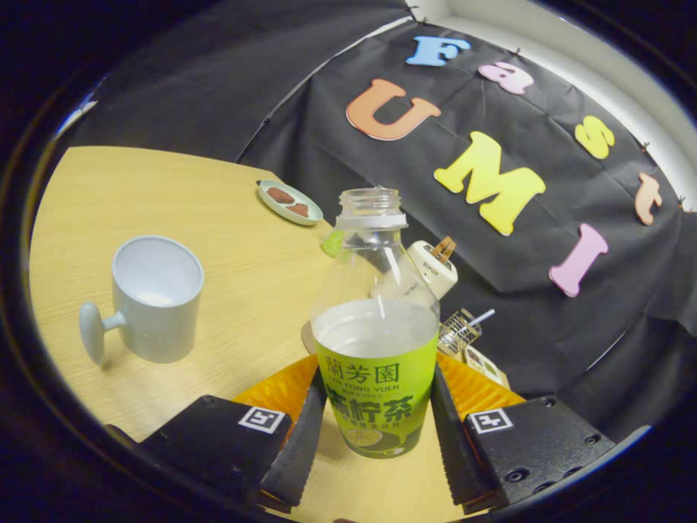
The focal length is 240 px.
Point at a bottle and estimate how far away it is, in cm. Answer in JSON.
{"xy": [376, 313], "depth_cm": 9.7}
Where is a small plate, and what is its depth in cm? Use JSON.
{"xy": [267, 183], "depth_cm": 59.6}
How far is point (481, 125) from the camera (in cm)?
63.4
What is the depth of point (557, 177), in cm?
59.6
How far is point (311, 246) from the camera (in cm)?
52.5
